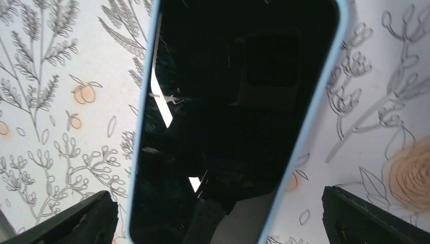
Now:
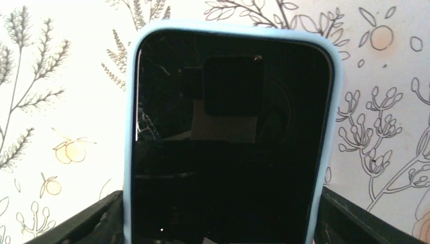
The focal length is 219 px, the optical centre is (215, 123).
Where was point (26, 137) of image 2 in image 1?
[53, 83]
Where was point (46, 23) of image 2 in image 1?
out of view
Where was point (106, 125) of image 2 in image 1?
[108, 71]
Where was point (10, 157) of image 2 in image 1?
[45, 99]
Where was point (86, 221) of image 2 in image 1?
on the gripper
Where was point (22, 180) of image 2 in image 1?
[54, 117]
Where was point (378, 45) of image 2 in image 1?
out of view
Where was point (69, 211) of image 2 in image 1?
[88, 142]
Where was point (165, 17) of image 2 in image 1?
out of view
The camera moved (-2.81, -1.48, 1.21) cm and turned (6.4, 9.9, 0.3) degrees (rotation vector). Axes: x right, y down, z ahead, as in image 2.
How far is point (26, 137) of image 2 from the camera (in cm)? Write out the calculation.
Same point in image 1: (53, 83)
Lens distortion: small
With the camera's turn undone = (53, 83) rotated by (-6.4, -9.9, -0.3) degrees = (-12, 105)
Shift in x = -12 - 26 = -38 px
Pixels from centre = -12 - 215 = -227 px
Depth = (focal length × move right - pixels from centre × move ahead) / shift = (219 × (-2.81) - (-227) × 1.21) / (-38) = (-615.39 - (-274.67)) / (-38) = -340.72 / (-38) = 9.0 cm
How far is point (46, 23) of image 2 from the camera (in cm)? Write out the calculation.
Same point in image 1: out of view, so can't triangulate
Depth ≈ 8.1 cm
